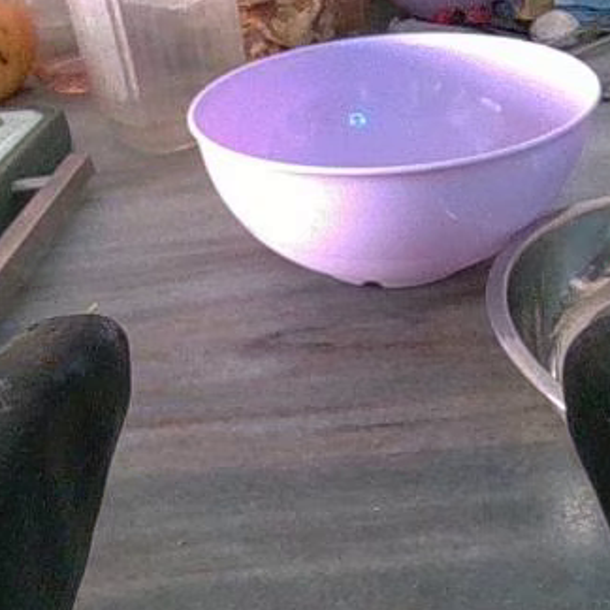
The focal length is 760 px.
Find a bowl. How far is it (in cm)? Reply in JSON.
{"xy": [401, 176], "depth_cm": 20.5}
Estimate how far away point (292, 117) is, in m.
0.303
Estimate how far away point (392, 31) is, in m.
0.527
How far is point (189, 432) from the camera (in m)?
0.219
